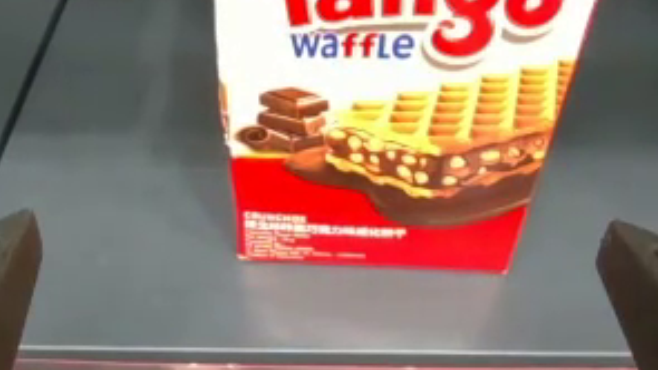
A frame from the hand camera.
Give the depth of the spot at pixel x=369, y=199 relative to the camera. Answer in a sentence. Seen from the camera, the spot at pixel x=369, y=199 lies at a depth of 24 centimeters.
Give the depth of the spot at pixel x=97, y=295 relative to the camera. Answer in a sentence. Seen from the camera, the spot at pixel x=97, y=295 lies at a depth of 25 centimeters.
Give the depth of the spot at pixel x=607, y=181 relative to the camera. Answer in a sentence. Seen from the camera, the spot at pixel x=607, y=181 lies at a depth of 30 centimeters.
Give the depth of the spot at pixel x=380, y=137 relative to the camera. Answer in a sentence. Seen from the camera, the spot at pixel x=380, y=137 lies at a depth of 22 centimeters.
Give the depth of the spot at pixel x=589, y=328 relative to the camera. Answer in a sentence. Seen from the camera, the spot at pixel x=589, y=328 lies at a depth of 25 centimeters.
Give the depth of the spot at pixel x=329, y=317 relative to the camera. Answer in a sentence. Seen from the camera, the spot at pixel x=329, y=317 lies at a depth of 24 centimeters.
